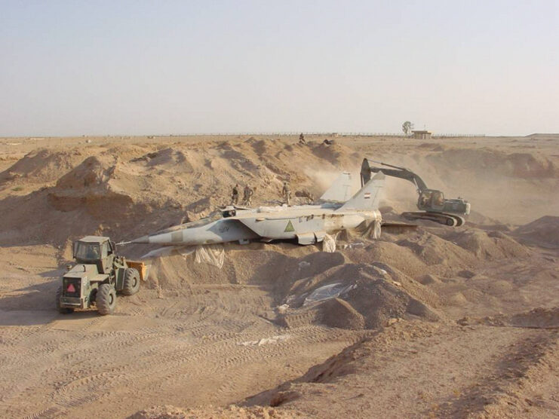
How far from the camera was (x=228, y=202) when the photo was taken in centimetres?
2047

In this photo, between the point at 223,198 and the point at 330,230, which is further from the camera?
the point at 223,198

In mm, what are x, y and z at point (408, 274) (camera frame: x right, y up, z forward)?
(3928, -1987, 15148)

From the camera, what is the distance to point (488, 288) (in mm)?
13930

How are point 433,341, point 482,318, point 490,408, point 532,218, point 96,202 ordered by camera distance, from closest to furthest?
point 490,408 → point 433,341 → point 482,318 → point 96,202 → point 532,218

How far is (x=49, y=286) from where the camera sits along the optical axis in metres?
14.3

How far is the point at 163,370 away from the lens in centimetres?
945

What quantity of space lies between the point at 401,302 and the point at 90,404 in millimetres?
6991

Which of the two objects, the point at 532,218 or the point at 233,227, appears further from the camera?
the point at 532,218

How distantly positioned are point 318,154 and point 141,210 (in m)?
18.7

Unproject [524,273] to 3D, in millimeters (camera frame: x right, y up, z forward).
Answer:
(7584, -1995, 15391)

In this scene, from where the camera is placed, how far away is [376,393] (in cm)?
663

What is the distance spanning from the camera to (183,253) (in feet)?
49.4

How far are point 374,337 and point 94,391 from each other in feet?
16.4

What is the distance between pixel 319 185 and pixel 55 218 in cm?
1453

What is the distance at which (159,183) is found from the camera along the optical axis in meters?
21.5

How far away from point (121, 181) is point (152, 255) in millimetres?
6965

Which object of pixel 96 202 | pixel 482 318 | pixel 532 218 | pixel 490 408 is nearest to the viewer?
pixel 490 408

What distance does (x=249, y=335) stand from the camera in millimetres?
11102

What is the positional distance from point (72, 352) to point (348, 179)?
1289cm

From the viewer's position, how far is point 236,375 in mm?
9141

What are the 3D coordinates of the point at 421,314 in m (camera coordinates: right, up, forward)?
(3.22, -2.39, 11.30)

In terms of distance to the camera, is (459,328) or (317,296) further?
(317,296)
